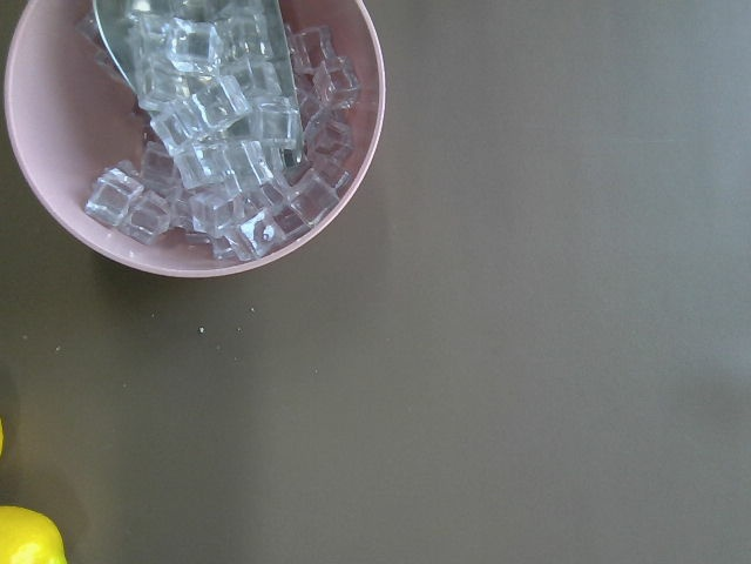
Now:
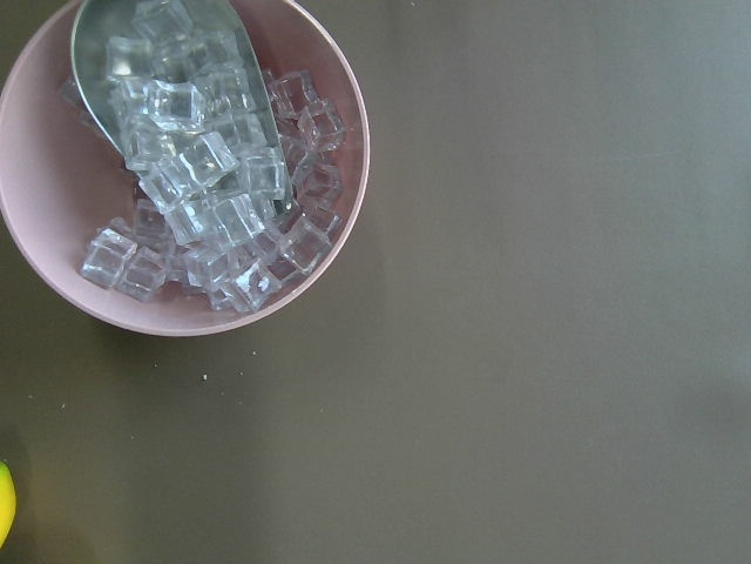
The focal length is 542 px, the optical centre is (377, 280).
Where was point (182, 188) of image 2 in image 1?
[194, 131]
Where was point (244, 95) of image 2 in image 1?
[263, 43]
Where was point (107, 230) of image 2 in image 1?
[114, 170]
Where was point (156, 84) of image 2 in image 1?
[175, 22]
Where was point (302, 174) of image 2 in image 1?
[314, 130]
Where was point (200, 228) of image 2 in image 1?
[208, 172]
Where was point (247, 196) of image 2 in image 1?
[258, 144]
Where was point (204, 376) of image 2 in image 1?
[201, 329]
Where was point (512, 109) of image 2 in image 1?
[528, 86]
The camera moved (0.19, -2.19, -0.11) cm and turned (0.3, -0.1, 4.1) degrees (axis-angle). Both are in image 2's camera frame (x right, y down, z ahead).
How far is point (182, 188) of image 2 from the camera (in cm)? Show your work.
Same point in image 1: (194, 131)
Lens distortion: small
With the camera's turn undone = (194, 131) rotated by (-0.3, 0.1, -4.1) degrees = (185, 148)
Parallax in y = 148 - 188 = -40 px
Pixels from centre = 148 - 280 = -132 px
Depth = (focal length * move down - pixels from centre * move ahead) / parallax = (542 * (-2.19) - (-132) * (-0.11)) / (-40) = (-1186.98 - 14.52) / (-40) = -1201.5 / (-40) = 30.0 cm
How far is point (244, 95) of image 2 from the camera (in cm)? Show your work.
Same point in image 1: (263, 43)
Lens distortion: small
With the camera's turn undone = (263, 43) rotated by (-0.3, 0.1, -4.1) degrees = (248, 55)
Parallax in y = 55 - 95 = -40 px
Pixels from centre = 55 - 280 = -225 px
Depth = (focal length * move down - pixels from centre * move ahead) / parallax = (542 * (-2.19) - (-225) * (-0.11)) / (-40) = (-1186.98 - 24.75) / (-40) = -1211.73 / (-40) = 30.3 cm
